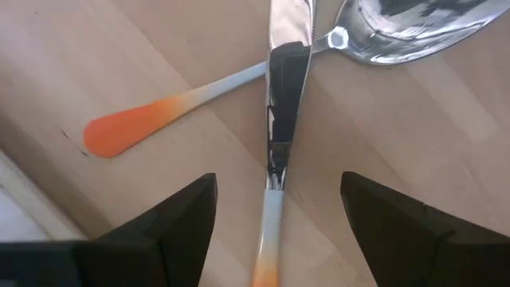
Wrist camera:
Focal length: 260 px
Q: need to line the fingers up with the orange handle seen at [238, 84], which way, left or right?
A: The answer is left.
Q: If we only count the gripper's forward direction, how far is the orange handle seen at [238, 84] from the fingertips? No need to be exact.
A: 1 in forward.
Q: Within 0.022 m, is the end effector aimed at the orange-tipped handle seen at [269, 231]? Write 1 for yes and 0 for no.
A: 0
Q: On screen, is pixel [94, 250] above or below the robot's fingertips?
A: In the 2D image, pixel [94, 250] is below the robot's fingertips.
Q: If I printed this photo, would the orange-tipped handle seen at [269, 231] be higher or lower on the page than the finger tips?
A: In the photo, the orange-tipped handle seen at [269, 231] appears lower than the finger tips.
